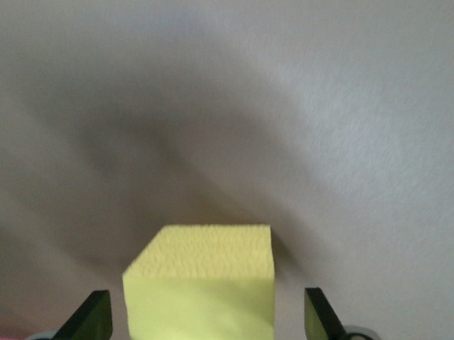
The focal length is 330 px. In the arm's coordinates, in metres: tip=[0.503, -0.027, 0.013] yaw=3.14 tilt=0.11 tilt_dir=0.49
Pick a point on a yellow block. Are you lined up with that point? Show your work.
Yellow block: pixel (198, 287)
Where the gripper would land: (208, 292)
Offset right in the image ≈ 0.003 m
Offset up in the image ≈ 0.025 m
Image right, in the arm's axes = (cos(yaw), sin(yaw)) = (cos(3.14), sin(3.14)) = (-1.000, 0.002)
Image up, in the arm's axes = (-sin(yaw), cos(yaw)) = (-0.002, -1.000)
Move = offset right * image right + offset up * image up = 0.003 * (-1.000, 0.002) + 0.025 * (-0.002, -1.000) = (-0.003, -0.025) m
New position = tip + move = (0.503, -0.027) + (-0.003, -0.025) = (0.500, -0.052) m
Distance to move = sqrt((-0.003)^2 + (-0.025)^2) = 0.025 m
Lined up (within 0.02 m)? 0.025 >= 0.02, so no
